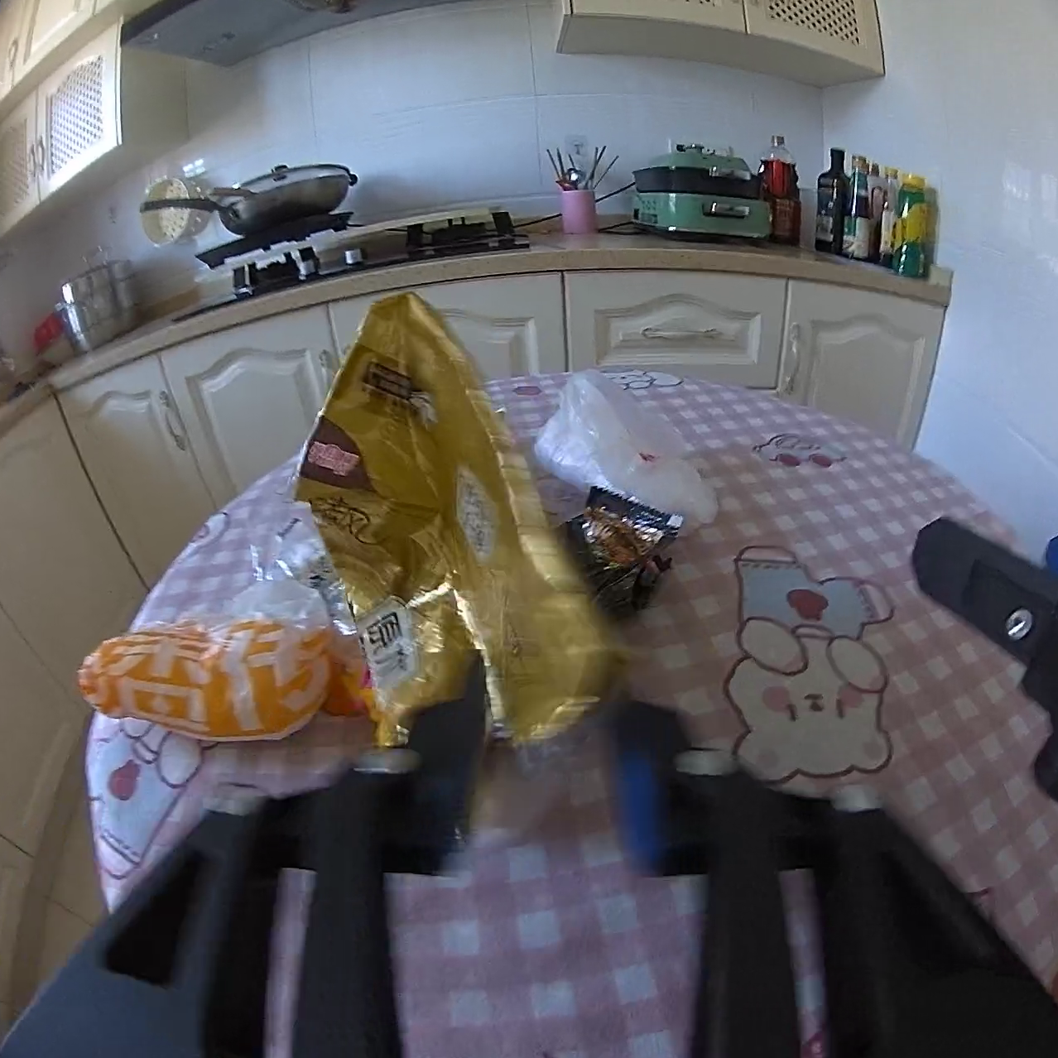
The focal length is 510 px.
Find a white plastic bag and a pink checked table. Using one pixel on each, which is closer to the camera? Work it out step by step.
White plastic bag: at (617, 447), depth: about 25.1 cm
Pink checked table: at (833, 496), depth: about 29.2 cm
Compare the depths: 25.1 < 29.2
Closer to the camera: white plastic bag
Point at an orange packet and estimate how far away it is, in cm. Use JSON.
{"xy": [205, 678], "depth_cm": 15.9}
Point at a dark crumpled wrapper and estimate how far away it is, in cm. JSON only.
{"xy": [617, 539], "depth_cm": 23.8}
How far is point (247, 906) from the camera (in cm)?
4.8
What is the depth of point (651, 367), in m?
0.862
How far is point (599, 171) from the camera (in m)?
1.067
